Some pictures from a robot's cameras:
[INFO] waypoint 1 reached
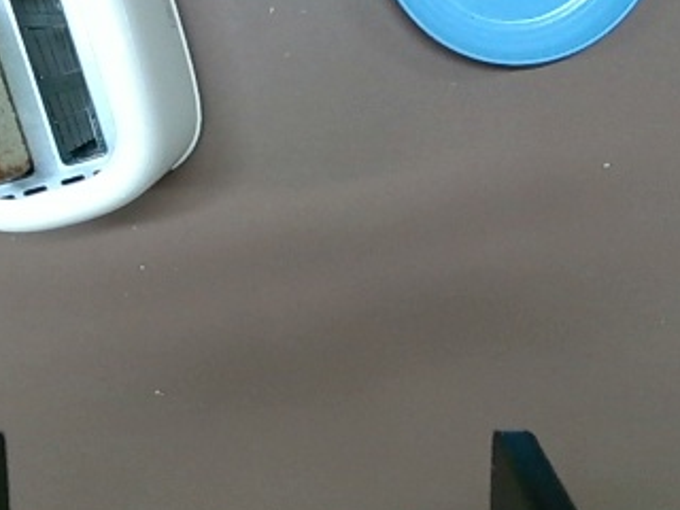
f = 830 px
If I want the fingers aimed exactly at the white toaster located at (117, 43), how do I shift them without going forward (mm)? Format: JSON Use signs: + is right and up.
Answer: {"right_mm": -89, "up_mm": 88}
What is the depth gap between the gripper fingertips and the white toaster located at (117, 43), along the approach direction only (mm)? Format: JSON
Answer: {"estimate_mm": 281}
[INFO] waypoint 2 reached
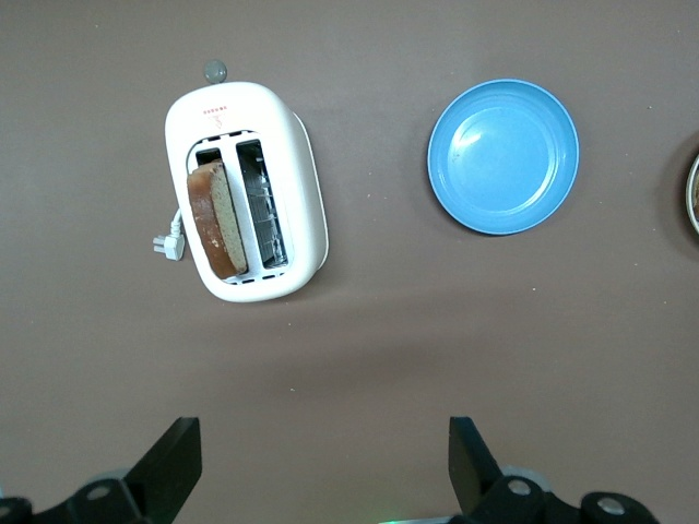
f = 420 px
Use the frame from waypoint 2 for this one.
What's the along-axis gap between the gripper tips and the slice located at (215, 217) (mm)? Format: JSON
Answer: {"estimate_mm": 206}
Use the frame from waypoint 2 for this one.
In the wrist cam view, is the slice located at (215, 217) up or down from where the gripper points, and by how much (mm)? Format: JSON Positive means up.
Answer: {"up_mm": 86}
